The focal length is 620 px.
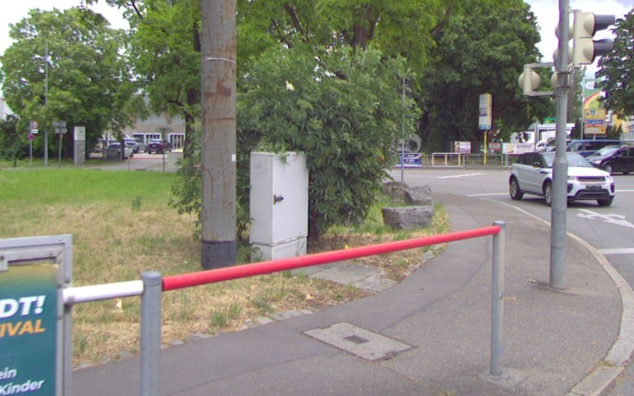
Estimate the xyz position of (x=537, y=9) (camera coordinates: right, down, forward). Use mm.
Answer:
(16732, -13796, 47482)

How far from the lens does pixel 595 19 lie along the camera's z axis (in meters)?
6.76

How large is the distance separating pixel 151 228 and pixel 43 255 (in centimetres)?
307

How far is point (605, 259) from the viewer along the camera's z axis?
9307mm

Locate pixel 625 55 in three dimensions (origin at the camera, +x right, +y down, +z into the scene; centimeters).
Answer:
(2409, -1076, 4941)

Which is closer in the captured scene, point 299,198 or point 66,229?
point 299,198

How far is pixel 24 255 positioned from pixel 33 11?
52.4 meters

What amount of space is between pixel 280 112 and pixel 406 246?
2569mm

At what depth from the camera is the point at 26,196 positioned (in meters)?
16.7

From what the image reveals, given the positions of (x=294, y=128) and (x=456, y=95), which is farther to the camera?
(x=456, y=95)

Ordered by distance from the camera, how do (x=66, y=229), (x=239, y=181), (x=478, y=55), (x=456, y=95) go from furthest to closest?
1. (x=456, y=95)
2. (x=478, y=55)
3. (x=66, y=229)
4. (x=239, y=181)

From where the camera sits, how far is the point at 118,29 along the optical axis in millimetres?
57996

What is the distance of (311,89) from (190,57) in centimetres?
1995

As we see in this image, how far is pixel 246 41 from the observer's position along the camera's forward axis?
21323mm

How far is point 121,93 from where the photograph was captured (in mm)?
26819

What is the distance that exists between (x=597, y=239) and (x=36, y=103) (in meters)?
53.9

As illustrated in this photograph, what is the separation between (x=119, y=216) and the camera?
39.2 feet

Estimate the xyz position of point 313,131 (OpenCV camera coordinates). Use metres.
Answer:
(-0.05, -0.78, 7.55)

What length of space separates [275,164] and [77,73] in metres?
48.8

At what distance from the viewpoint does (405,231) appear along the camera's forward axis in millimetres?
10169

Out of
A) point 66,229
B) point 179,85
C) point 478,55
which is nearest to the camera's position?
point 66,229

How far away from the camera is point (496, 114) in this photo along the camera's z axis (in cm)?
4906

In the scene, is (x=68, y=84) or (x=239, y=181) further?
(x=68, y=84)
